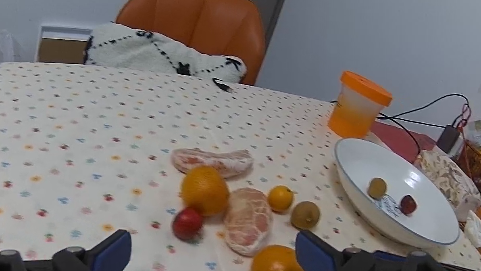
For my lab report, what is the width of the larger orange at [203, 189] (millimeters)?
36 mm.
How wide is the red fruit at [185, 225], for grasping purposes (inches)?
0.8 in.
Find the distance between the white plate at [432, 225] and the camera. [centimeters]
31.7 cm.
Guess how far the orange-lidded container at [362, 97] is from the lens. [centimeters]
45.1 cm.
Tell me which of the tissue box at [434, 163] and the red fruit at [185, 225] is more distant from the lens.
The tissue box.
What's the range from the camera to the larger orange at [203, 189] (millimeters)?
225 mm.
